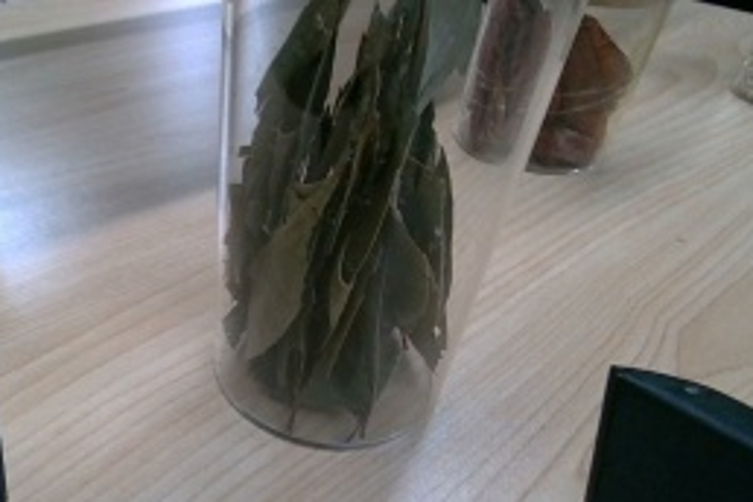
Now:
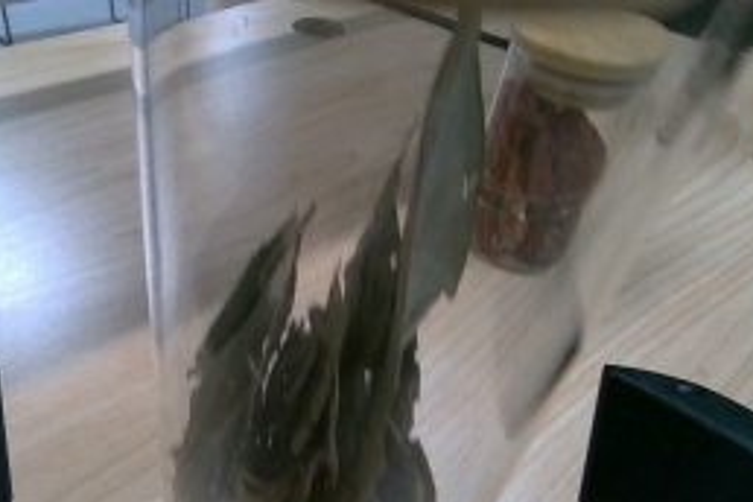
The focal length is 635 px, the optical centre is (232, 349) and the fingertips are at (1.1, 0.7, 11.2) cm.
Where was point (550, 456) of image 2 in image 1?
[545, 295]
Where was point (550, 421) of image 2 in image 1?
[544, 270]
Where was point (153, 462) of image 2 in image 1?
[193, 292]
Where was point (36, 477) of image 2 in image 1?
[88, 302]
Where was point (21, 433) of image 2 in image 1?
[73, 272]
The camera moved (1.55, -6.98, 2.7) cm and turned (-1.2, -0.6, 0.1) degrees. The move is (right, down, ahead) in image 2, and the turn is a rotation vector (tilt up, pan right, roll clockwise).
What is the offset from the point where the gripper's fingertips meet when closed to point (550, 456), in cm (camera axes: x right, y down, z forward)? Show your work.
Same point in image 1: (545, 295)
Lens distortion: small
Without the rotation = (545, 295) rotated by (1.2, 0.6, -0.1) degrees = (554, 281)
Parallax in y = 281 - 456 = -175 px
Pixels from centre = 281 - 349 = -68 px
Depth = (focal length * move down - pixels from centre * move ahead) / parallax = (635 * (-6.98) - (-68) * 2.7) / (-175) = (-4432.3 - (-183.6)) / (-175) = -4248.7 / (-175) = 24.3 cm
Right of the camera = (x - centre x) * depth / focal length = (550 - 232) * 24.3 / 635 = 12.2 cm
Down from the camera = (y - centre y) * depth / focal length = (456 - 349) * 24.3 / 635 = 4.1 cm
Offset = (right, down, depth) - fingertips = (12.2, 4.1, 24.3) - (1.1, 0.7, 11.2) = (11.1, 3.4, 13.1) cm
Between the fingers? no
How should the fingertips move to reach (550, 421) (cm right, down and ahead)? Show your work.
Same point in image 1: (544, 270)
Lens distortion: small
Without the rotation = (544, 270) rotated by (1.2, 0.6, -0.1) degrees = (553, 255)
Parallax in y = 255 - 421 = -166 px
Pixels from centre = 255 - 349 = -94 px
Depth = (focal length * move down - pixels from centre * move ahead) / parallax = (635 * (-6.98) - (-94) * 2.7) / (-166) = (-4432.3 - (-253.8)) / (-166) = -4178.5 / (-166) = 25.2 cm
Right of the camera = (x - centre x) * depth / focal length = (550 - 232) * 25.2 / 635 = 12.6 cm
Down from the camera = (y - centre y) * depth / focal length = (421 - 349) * 25.2 / 635 = 2.9 cm
Offset = (right, down, depth) - fingertips = (12.6, 2.9, 25.2) - (1.1, 0.7, 11.2) = (11.5, 2.2, 14.0) cm
Between the fingers? no
